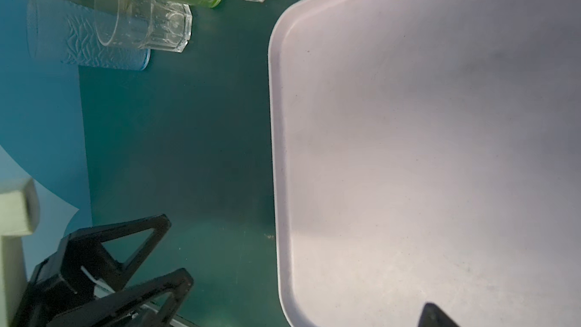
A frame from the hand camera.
**Question:** how far the lilac tray seen at (x=492, y=144) from gripper fingers
A) 7.1 centimeters
B) 15.2 centimeters
C) 32.3 centimeters
D) 3.4 centimeters
**Answer:** B

